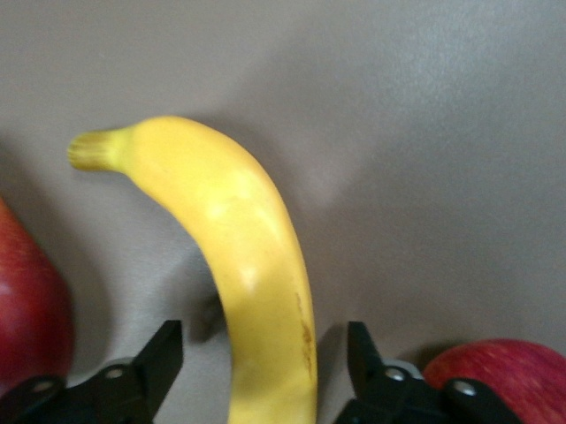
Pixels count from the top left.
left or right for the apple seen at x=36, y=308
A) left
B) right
A) left
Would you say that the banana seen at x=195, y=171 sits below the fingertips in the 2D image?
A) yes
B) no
B) no
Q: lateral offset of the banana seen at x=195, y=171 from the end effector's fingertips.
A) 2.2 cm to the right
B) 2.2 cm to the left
B) 2.2 cm to the left
